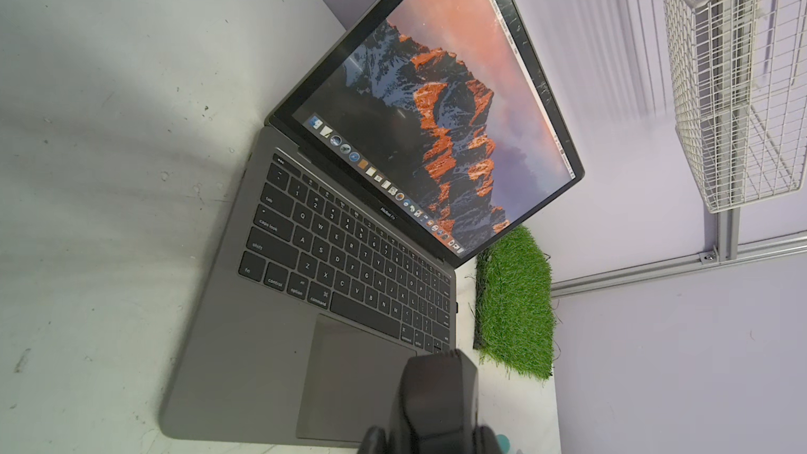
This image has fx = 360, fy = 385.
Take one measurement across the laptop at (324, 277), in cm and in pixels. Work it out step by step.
Real size ~ 35.4 cm
Edges: (201, 439), (521, 21)
Apparent size = sqrt((521 - 201)**2 + (439 - 21)**2) = 526 px
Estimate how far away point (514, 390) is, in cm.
60.4
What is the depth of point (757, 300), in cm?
72.2
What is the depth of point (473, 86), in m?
0.32
